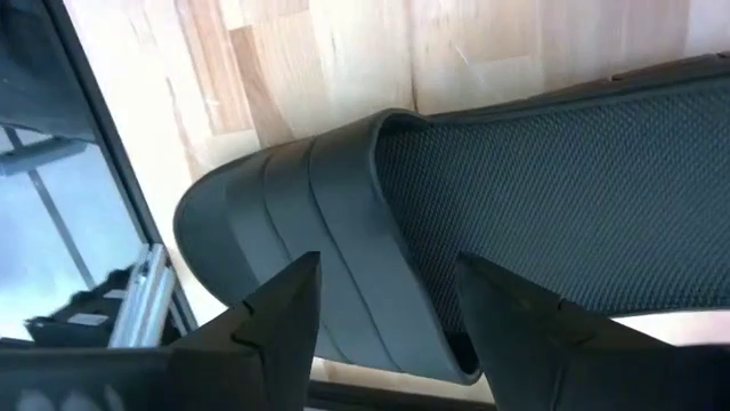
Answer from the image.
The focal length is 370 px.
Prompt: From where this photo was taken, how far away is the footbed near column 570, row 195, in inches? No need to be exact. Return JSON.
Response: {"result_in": 5}

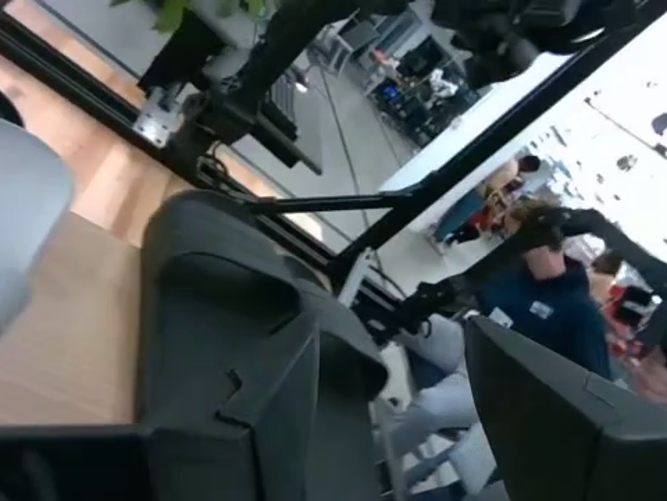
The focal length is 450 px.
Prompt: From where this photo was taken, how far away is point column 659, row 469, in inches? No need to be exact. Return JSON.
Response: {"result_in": 2}

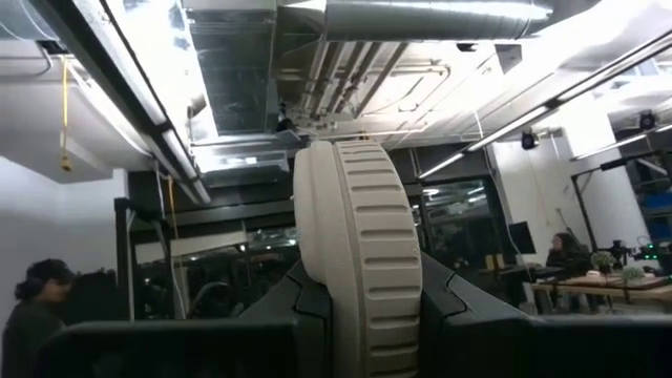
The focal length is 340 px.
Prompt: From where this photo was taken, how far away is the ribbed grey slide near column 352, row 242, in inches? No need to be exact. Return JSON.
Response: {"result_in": 3}

